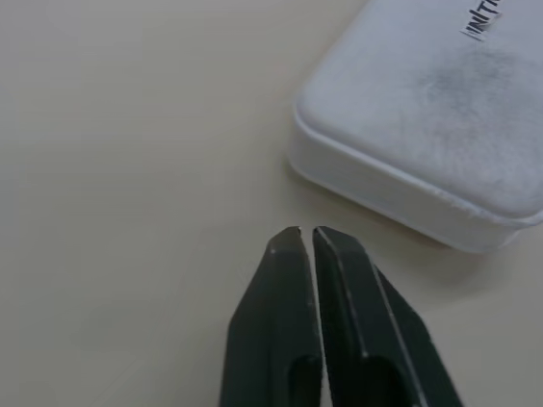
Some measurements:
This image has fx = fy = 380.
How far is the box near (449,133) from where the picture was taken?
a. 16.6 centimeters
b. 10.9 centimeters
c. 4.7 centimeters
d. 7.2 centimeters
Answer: b
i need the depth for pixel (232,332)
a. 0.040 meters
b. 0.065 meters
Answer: b
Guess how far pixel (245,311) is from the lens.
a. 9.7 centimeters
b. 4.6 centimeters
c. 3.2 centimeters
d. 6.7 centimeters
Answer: d
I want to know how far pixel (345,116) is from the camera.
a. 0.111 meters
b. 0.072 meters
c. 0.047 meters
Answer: a
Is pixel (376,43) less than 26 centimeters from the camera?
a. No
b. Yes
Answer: b
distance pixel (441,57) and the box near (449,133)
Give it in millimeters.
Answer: 31 millimeters
